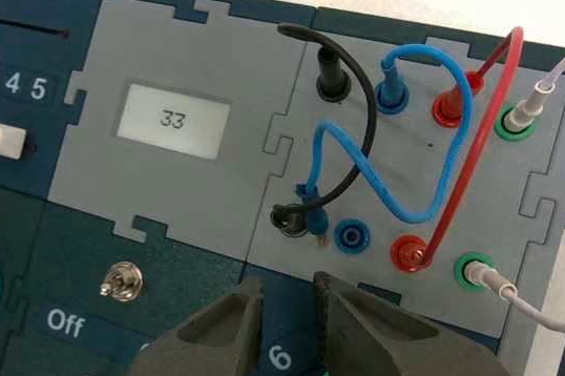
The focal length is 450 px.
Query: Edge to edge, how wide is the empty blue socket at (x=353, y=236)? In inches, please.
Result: Probably around 0.5 inches.
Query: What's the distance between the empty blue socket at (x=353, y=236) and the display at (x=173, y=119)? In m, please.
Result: About 0.094 meters.
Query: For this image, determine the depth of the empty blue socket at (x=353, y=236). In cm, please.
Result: That's 17.6 centimeters.
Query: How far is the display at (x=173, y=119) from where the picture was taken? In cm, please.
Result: 19.9 centimeters.
